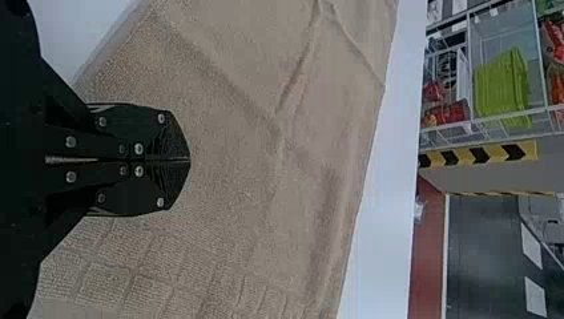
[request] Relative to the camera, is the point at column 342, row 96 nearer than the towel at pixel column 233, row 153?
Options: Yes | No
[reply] No
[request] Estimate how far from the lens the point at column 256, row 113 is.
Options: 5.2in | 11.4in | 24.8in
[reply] 11.4in
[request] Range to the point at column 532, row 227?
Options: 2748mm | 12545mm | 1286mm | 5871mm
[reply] 5871mm
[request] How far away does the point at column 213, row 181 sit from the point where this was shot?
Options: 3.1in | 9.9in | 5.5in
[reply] 9.9in
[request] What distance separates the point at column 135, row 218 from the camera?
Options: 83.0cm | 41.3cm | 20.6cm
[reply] 20.6cm
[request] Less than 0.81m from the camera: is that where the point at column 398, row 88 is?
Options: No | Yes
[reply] Yes
